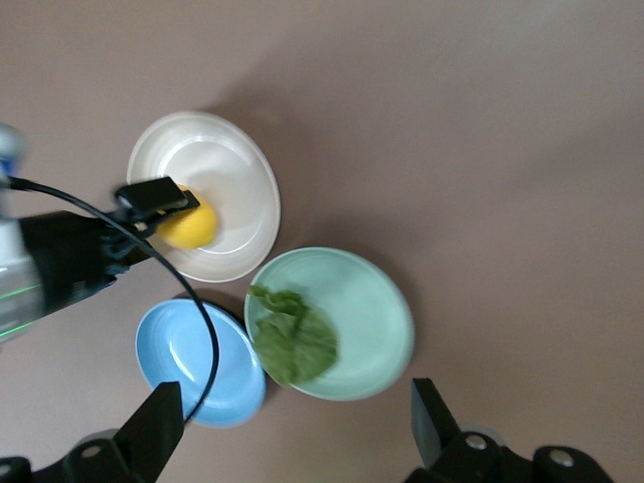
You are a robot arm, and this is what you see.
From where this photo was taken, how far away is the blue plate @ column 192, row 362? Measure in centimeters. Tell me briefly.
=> Around 55.0 cm.
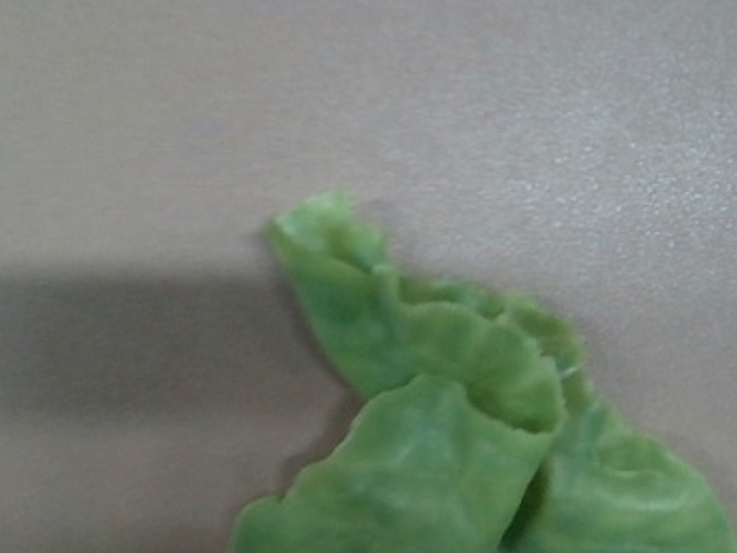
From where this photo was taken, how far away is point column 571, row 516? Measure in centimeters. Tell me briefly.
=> Around 15.0 cm.
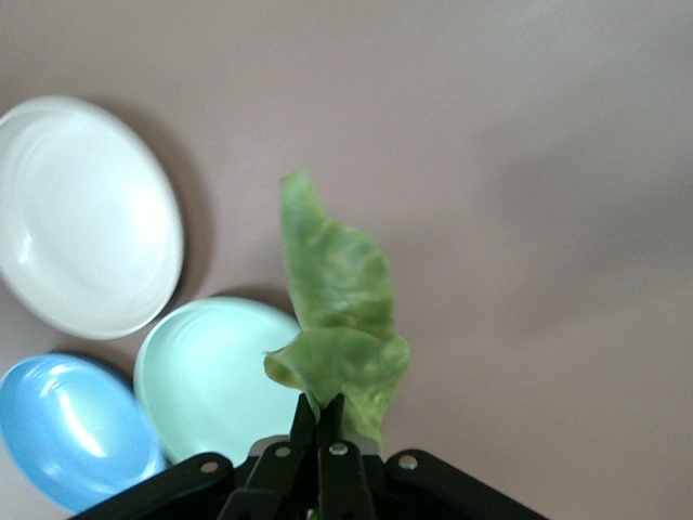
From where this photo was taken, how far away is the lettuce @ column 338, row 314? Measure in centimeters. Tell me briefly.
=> Around 15.3 cm.
